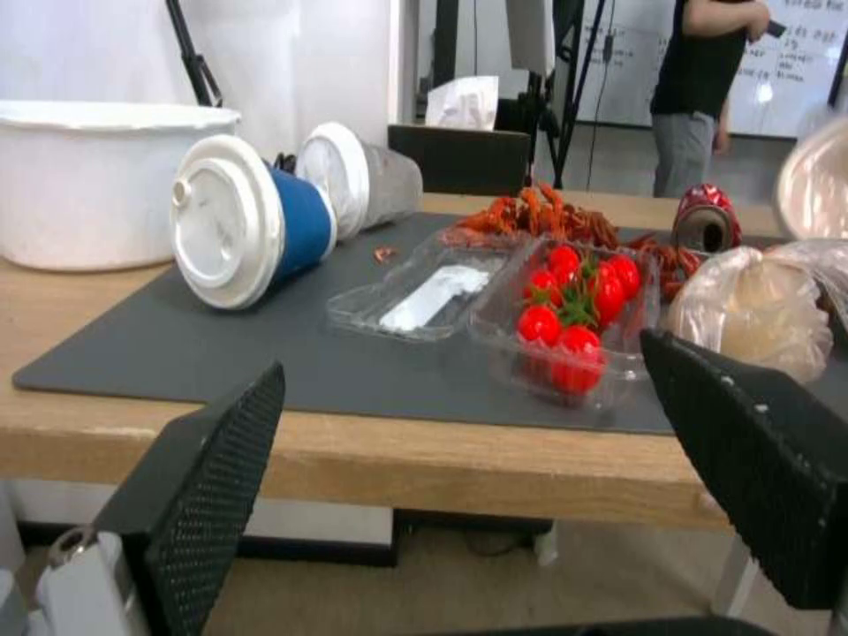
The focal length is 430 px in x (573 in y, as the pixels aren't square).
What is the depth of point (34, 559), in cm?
108.3
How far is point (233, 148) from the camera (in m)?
0.29
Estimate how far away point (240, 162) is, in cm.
28.6
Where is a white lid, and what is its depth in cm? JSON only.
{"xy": [228, 228], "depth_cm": 28.6}
